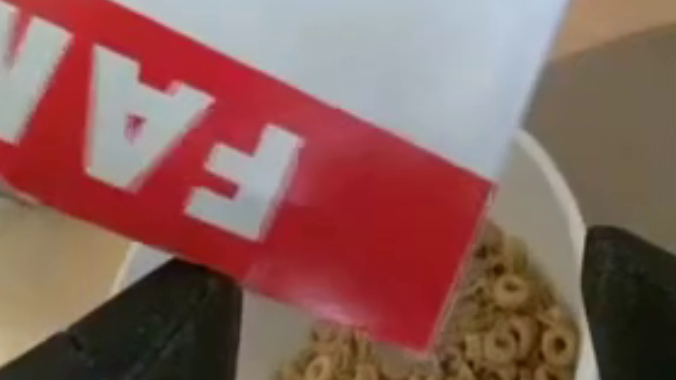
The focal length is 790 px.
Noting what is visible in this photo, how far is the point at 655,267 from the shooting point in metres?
0.09

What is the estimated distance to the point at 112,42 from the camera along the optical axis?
0.08 m

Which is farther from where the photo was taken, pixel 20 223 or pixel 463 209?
pixel 20 223

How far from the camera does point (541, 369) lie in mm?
215

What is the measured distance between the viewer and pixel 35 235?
0.42m

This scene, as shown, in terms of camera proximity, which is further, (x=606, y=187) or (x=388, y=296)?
(x=606, y=187)

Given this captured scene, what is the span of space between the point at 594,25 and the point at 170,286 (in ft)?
0.81

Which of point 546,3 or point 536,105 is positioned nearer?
point 546,3

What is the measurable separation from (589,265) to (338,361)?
153 millimetres

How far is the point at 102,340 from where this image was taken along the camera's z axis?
0.07m

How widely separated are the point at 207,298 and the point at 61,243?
1.146 ft

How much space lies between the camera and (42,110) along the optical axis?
79mm

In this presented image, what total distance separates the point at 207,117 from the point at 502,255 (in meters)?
0.17

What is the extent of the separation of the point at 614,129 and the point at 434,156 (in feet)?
0.66

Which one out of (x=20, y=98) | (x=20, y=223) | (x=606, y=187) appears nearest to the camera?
(x=20, y=98)

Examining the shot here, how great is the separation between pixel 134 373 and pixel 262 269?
0.03 metres

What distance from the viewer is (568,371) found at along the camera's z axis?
0.696 feet

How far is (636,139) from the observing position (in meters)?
0.27

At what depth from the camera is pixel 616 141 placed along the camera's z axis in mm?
268

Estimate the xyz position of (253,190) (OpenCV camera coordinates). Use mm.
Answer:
(-9, 0, 86)

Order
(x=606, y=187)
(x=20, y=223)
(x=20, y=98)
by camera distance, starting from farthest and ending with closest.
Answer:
(x=20, y=223)
(x=606, y=187)
(x=20, y=98)

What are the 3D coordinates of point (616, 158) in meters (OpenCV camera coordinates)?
(0.094, -0.011, 0.266)

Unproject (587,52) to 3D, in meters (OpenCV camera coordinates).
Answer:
(0.092, -0.051, 0.289)
